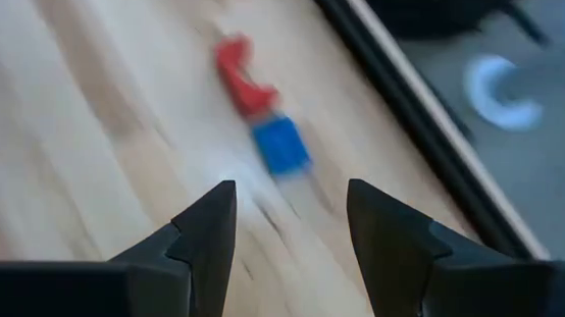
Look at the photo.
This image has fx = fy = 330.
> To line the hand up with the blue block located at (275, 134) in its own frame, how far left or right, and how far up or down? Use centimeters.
Right 0.4 centimeters, down 3.3 centimeters
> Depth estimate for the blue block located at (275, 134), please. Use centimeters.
Approx. 26.2 centimeters
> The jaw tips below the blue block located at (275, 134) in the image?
Yes
